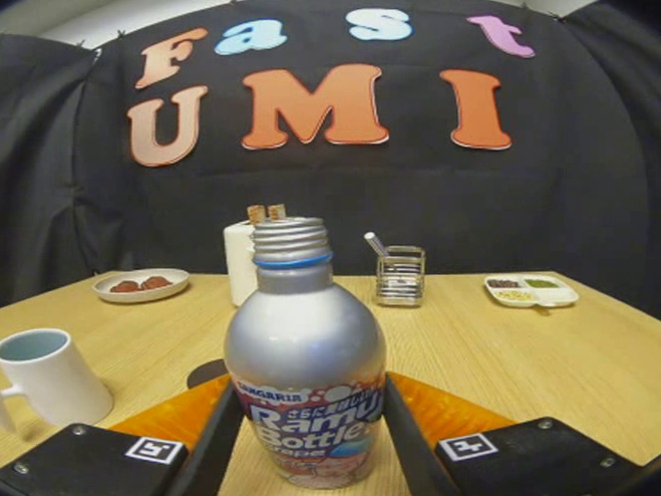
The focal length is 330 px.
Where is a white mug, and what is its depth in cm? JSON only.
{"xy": [47, 379], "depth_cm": 15.0}
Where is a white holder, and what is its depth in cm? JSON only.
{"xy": [240, 263], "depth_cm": 49.8}
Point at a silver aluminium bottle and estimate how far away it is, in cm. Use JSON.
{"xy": [305, 361], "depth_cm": 10.1}
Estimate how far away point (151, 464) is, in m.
0.063
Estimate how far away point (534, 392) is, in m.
0.220
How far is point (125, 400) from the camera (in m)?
0.248
